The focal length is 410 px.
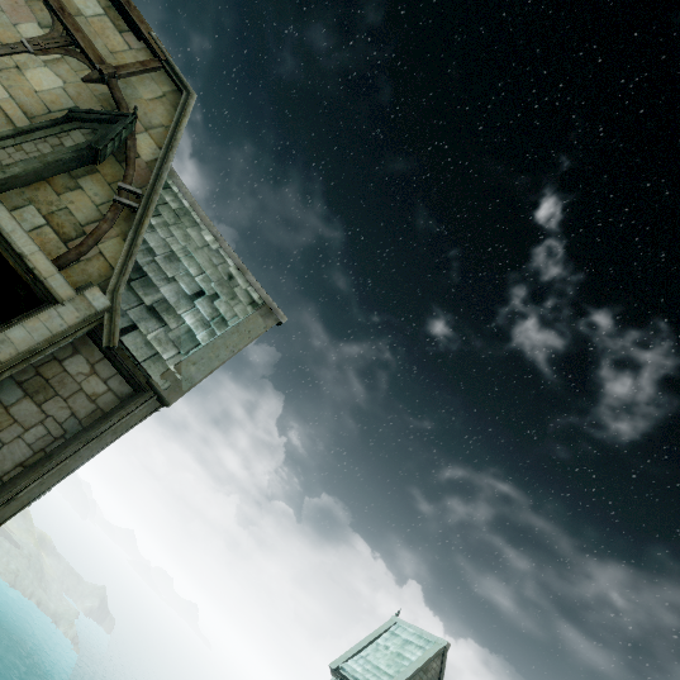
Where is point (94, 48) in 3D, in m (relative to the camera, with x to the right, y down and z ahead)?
(-6.24, -7.32, 10.33)

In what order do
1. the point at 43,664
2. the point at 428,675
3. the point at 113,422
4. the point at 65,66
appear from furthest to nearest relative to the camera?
the point at 43,664
the point at 428,675
the point at 65,66
the point at 113,422

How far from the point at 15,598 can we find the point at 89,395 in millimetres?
96592

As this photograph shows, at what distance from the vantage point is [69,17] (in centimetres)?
1017

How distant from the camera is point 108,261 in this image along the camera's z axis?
9.43m

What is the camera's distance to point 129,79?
10882 mm

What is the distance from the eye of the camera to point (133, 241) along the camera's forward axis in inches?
380

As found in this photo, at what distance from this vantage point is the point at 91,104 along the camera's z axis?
400 inches

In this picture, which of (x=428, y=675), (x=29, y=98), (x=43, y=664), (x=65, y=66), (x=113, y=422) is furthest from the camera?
(x=43, y=664)

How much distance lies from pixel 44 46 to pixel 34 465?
9817 millimetres

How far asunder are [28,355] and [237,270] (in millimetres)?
6673

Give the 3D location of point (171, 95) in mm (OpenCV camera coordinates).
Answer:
(-4764, -6808, 11456)

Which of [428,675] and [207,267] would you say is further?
[428,675]

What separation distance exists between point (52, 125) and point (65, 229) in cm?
229

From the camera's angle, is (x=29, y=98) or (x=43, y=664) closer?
(x=29, y=98)

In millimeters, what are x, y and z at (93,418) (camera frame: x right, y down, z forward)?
(-5448, 1733, 8686)

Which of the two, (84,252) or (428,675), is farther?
(428,675)

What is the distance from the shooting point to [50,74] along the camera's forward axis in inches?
385

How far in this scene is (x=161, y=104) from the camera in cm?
1121

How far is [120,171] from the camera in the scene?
33.2 ft

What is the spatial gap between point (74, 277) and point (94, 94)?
4.96 meters

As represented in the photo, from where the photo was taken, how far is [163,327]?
34.0ft

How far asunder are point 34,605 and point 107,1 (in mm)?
103351
